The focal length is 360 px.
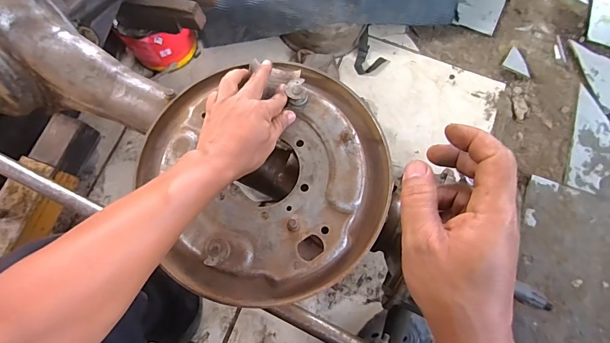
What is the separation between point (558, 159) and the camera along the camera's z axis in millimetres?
813

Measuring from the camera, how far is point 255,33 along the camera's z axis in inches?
30.87

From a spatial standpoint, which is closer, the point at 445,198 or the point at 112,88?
the point at 445,198

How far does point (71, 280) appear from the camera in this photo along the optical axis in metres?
0.247

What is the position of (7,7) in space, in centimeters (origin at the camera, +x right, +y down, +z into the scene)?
(-36.9, -20.4, 44.4)

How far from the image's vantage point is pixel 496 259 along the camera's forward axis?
0.209m

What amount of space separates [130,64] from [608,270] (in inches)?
45.49

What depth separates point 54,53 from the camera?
0.464 metres

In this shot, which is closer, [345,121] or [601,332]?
[345,121]

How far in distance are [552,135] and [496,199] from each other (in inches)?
30.70

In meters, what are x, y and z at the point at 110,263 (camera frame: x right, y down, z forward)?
(-0.145, 0.069, 0.267)

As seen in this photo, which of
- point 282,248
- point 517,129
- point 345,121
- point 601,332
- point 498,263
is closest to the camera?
point 498,263

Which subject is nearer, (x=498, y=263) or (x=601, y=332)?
(x=498, y=263)

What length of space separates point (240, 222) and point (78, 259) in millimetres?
182

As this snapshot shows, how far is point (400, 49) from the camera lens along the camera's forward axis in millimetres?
888

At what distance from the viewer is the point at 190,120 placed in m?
0.455

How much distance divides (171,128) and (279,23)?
16.71 inches

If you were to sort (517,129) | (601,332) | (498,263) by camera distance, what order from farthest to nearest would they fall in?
(517,129) > (601,332) > (498,263)

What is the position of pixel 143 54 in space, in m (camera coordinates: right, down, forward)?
(-0.351, -0.256, 0.780)

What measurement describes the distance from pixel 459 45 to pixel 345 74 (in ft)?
0.974

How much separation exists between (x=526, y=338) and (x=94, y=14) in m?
0.997

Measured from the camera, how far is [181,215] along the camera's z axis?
1.056 ft

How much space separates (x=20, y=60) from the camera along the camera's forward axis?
467mm
